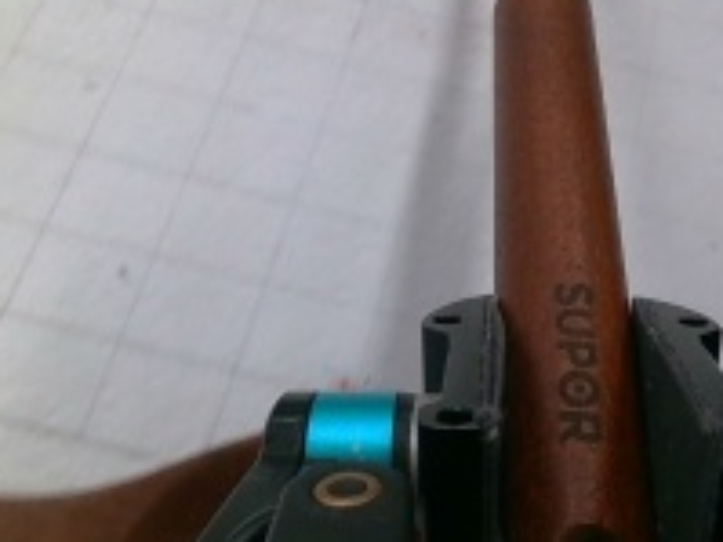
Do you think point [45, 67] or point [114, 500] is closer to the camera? point [114, 500]
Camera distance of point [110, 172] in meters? ~0.181 metres
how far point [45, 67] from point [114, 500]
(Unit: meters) ~0.105 metres
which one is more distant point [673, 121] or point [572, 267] point [673, 121]
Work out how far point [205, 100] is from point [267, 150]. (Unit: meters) ~0.019 metres
